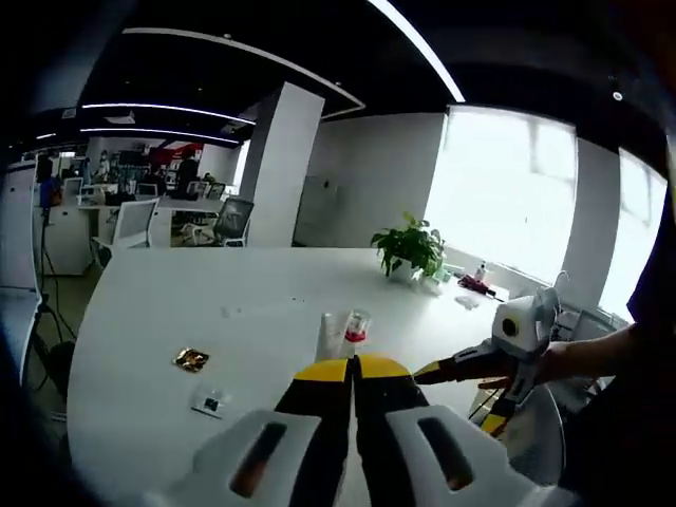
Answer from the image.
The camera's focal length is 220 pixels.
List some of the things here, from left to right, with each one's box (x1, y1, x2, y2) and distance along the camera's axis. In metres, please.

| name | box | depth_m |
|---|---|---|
| gold foil packet | [173, 348, 209, 373] | 0.336 |
| mesh office chair | [187, 181, 209, 199] | 3.109 |
| mesh office chair | [191, 198, 253, 246] | 2.071 |
| small white packet | [191, 383, 231, 418] | 0.267 |
| mesh office chair | [206, 183, 226, 201] | 3.334 |
| clear plastic bottle | [343, 309, 372, 357] | 0.376 |
| green potted plant | [371, 212, 445, 281] | 1.062 |
| small white packet | [454, 296, 480, 311] | 1.037 |
| dark red object | [458, 275, 495, 297] | 1.358 |

